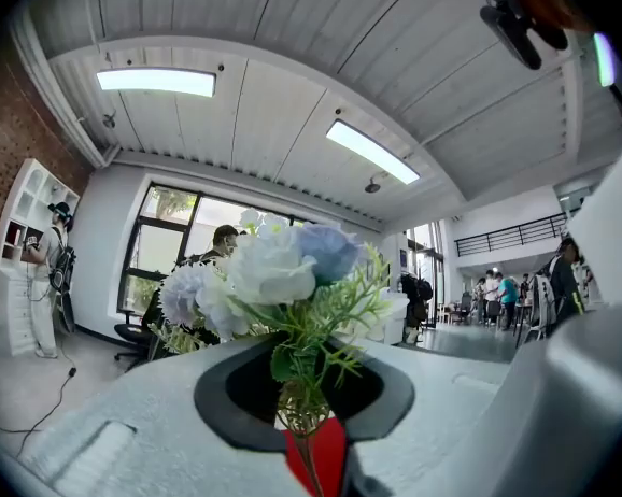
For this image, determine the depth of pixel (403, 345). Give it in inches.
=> 101.1 in
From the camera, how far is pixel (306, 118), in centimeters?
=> 145.3 cm
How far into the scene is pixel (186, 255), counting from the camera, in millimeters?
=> 2132 mm
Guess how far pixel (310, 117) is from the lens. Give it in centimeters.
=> 143.8 cm
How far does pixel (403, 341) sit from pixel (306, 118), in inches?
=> 156.5 in
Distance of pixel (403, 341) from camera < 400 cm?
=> yes
